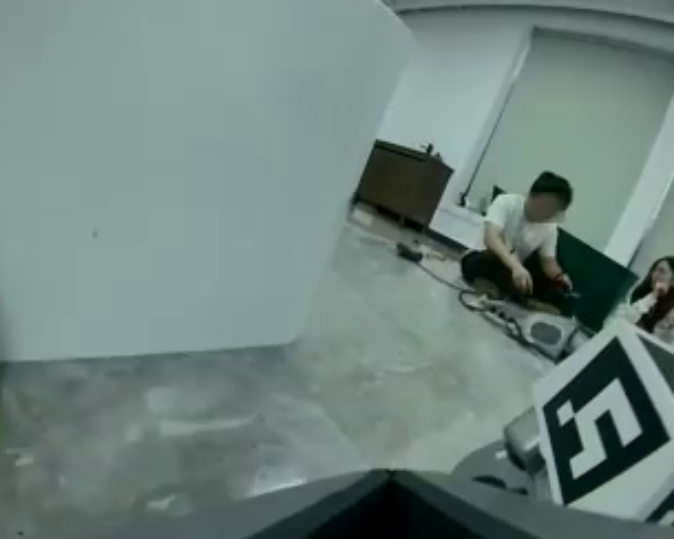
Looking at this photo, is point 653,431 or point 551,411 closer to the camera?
point 653,431

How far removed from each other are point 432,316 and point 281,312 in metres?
0.61

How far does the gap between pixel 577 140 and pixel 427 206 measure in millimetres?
1563

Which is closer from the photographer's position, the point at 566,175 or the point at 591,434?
the point at 591,434

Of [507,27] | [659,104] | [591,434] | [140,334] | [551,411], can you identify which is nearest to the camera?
[591,434]

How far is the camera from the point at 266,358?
0.54 m

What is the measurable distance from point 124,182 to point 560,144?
3338 millimetres

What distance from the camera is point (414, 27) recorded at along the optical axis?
377.7 centimetres

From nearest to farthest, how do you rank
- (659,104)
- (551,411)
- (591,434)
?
(591,434) → (551,411) → (659,104)

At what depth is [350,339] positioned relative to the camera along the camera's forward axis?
0.70 m

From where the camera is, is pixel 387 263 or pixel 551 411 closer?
pixel 551 411

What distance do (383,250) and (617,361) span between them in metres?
1.62

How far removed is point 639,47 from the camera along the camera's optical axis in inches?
78.61

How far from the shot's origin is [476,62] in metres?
3.16

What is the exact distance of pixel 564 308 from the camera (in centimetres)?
191.2

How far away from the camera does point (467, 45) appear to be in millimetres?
3241

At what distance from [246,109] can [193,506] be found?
435mm

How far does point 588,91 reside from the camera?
2.38m

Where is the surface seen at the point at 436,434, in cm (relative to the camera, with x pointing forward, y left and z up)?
(47.9, -15.7, -26.6)

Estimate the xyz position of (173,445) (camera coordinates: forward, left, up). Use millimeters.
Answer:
(328, 187, -188)

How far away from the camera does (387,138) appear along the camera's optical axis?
4.02 m

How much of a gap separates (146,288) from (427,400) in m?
0.49

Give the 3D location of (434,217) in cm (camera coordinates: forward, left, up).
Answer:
(339.1, -99.9, 56.0)
